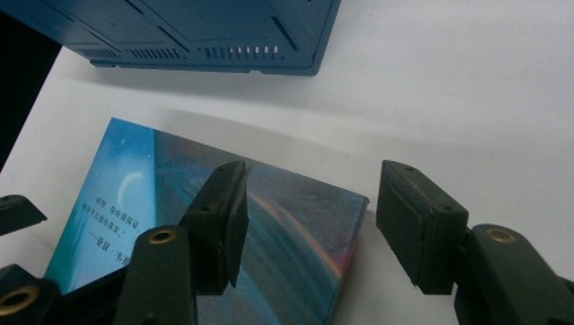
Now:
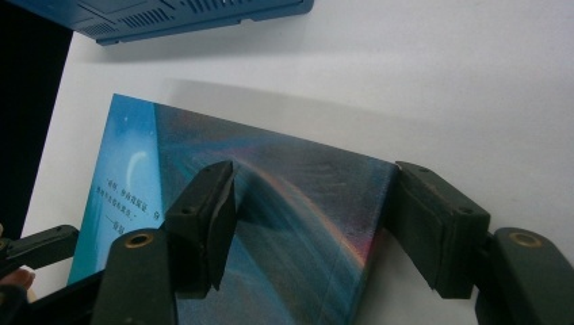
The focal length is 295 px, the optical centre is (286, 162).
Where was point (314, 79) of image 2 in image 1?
[315, 132]
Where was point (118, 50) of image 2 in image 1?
[113, 74]
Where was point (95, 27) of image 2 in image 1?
[96, 51]
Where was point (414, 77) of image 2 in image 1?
[401, 144]
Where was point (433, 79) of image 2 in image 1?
[415, 147]
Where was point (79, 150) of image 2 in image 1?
[55, 167]
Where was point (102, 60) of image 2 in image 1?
[93, 80]
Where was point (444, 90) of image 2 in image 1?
[424, 157]
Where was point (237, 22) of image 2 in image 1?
[246, 71]
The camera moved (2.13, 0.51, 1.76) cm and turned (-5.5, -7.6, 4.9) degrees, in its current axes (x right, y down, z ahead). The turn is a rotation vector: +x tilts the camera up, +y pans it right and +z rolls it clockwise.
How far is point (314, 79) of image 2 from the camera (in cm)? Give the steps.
Same point in image 1: (315, 132)
Lens distortion: small
With the camera's turn undone = (315, 132) rotated by (5.5, 7.6, -4.9) degrees = (352, 98)
Disparity in x = 352 - 314 = 38 px
Pixels from centre = 352 - 286 = 66 px
Depth = (focal length × move right - pixels from centre × move ahead) / disparity = (295 × 2.13 - 66 × 1.76) / 38 = (628.35 - 116.16) / 38 = 512.19 / 38 = 13.5 cm
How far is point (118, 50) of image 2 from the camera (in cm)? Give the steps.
Same point in image 1: (113, 74)
Lens distortion: small
With the camera's turn undone = (113, 74) rotated by (5.5, 7.6, -4.9) degrees = (150, 62)
Disparity in x = 150 - 118 = 32 px
Pixels from centre = 150 - 286 = -136 px
Depth = (focal length × move right - pixels from centre × move ahead) / disparity = (295 × 2.13 - (-136) × 1.76) / 32 = (628.35 - (-239.36)) / 32 = 867.71 / 32 = 27.1 cm
